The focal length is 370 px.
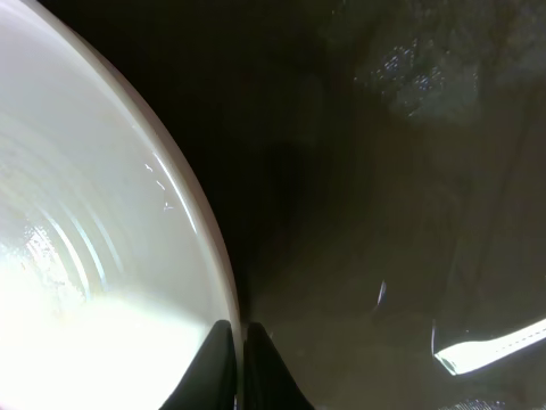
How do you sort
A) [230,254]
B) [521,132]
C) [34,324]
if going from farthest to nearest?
[34,324] → [230,254] → [521,132]

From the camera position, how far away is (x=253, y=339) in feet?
0.260

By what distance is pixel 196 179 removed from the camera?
96mm

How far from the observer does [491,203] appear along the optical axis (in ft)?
0.283

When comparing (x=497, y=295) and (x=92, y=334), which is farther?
(x=92, y=334)

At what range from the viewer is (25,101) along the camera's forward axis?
0.308ft

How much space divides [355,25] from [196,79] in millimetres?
37

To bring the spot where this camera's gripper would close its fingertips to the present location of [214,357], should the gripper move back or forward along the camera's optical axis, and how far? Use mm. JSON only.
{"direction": "back", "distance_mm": 23}

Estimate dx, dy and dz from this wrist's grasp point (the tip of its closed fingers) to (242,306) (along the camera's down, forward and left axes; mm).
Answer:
(-4, 14, 0)

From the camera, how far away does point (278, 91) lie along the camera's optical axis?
0.281 ft

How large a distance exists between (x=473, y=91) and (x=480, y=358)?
0.068 meters

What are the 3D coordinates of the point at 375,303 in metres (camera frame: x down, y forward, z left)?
(0.026, 0.099, -0.026)

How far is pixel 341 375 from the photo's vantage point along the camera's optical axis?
11.0cm

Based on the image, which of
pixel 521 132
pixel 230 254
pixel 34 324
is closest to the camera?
pixel 521 132

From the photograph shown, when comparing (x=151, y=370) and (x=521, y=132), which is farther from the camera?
(x=151, y=370)

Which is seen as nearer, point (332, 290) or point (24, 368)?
point (332, 290)

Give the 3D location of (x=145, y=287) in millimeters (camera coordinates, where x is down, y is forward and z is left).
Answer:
(25, 108, 38)

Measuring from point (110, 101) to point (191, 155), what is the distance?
0.95 inches

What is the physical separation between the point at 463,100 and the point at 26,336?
0.508 ft

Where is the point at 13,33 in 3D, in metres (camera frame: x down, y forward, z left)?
(-0.044, 0.087, 0.066)

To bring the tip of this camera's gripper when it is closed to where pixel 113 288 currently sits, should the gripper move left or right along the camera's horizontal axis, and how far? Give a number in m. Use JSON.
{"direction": "left", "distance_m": 0.040}

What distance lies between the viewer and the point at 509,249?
0.293 feet

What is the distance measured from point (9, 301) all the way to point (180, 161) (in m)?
0.088

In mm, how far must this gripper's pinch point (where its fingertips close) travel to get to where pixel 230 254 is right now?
23

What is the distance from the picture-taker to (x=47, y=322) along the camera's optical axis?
0.400 ft

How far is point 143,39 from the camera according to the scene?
0.086 meters
